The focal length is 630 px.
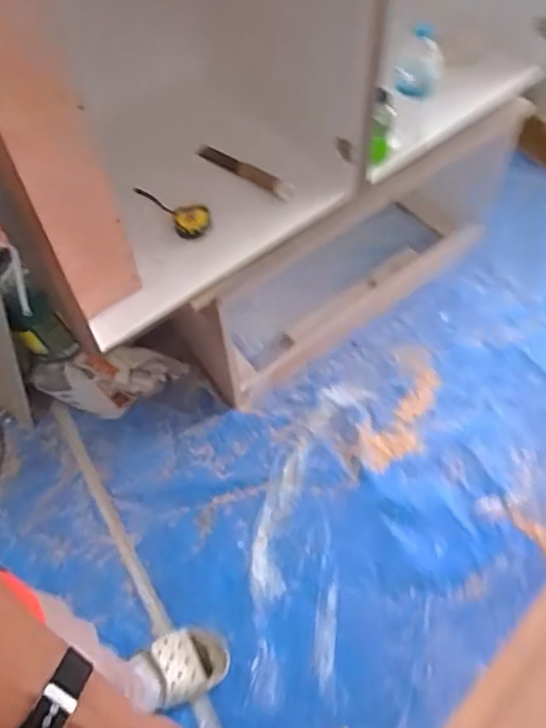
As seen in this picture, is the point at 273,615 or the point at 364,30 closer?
the point at 364,30

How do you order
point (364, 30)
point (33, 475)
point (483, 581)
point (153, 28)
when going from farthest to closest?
point (33, 475) > point (483, 581) > point (153, 28) > point (364, 30)

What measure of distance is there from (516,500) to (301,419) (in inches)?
19.44

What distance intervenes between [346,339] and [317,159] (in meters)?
0.568

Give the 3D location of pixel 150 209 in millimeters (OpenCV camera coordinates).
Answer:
(-245, -320, 1230)

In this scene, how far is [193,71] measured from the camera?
48.20 inches

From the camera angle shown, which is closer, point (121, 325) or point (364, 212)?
point (121, 325)

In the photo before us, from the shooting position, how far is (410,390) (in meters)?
1.626

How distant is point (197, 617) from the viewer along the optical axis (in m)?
1.401

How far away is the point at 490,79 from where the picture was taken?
1.438 m

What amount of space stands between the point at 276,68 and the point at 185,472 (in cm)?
93.2

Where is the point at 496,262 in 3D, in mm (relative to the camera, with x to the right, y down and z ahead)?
(630, -307, 1786)

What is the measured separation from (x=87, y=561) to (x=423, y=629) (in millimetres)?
707

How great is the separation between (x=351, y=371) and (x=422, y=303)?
299mm

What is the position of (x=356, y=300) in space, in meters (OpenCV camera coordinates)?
(0.226, -0.191, 1.733)

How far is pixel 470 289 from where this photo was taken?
5.799 feet

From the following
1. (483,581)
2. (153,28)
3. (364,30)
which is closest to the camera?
(364,30)

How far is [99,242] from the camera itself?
97.5 centimetres

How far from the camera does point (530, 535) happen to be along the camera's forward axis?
143.8cm

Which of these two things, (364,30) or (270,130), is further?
(270,130)

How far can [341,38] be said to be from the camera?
41.38 inches

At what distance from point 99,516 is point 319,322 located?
70.2 centimetres

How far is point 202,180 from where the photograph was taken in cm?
126.9
